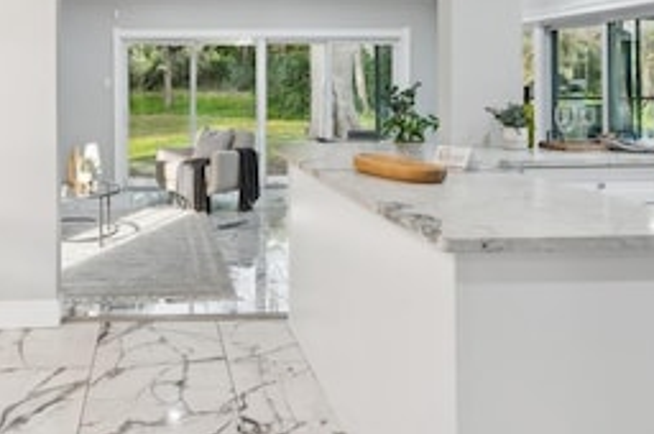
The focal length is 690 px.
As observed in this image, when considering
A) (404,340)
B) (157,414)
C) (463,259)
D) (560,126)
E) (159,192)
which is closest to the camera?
(463,259)

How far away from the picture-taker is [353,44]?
28.8 ft

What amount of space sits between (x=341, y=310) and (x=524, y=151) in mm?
1809

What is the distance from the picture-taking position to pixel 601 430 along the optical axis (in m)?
1.81

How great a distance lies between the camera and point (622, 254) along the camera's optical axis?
174 cm

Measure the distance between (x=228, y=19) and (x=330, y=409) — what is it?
20.8 ft

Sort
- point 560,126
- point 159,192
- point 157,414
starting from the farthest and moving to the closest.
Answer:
point 159,192 → point 560,126 → point 157,414

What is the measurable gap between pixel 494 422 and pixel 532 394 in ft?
0.35

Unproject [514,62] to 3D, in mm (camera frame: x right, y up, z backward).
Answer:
(1073, 941, -4258)

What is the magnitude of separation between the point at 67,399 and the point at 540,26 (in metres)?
5.67

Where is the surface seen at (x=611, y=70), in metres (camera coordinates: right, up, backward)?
(2.30, 1.27, -6.15)

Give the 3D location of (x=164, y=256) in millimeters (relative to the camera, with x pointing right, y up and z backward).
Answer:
(-1268, -291, -5263)

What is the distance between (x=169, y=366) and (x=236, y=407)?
0.50 m

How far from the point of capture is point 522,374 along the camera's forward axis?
5.70 ft

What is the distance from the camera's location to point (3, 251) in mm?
3463

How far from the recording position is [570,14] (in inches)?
245

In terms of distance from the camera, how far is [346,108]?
8855mm

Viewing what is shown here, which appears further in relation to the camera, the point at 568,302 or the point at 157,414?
the point at 157,414

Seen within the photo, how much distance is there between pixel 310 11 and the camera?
8.49 m

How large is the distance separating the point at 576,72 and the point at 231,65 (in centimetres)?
388

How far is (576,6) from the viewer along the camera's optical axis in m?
6.15

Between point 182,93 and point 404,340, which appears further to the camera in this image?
point 182,93

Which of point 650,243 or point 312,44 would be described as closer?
point 650,243
